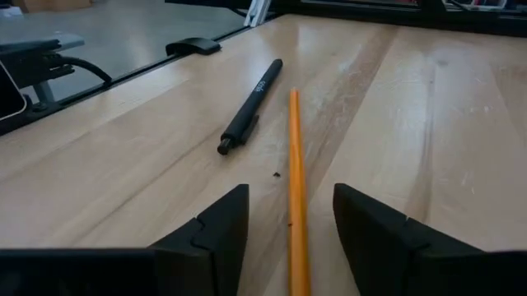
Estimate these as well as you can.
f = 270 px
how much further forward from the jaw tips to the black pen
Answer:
4.9 cm
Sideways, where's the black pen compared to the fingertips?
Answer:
left: 2.7 cm
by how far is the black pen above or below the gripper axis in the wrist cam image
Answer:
up: 1.0 cm
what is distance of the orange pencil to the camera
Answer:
9.4 cm
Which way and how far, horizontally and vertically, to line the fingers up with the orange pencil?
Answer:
right: 0.2 cm, then down: 1.5 cm
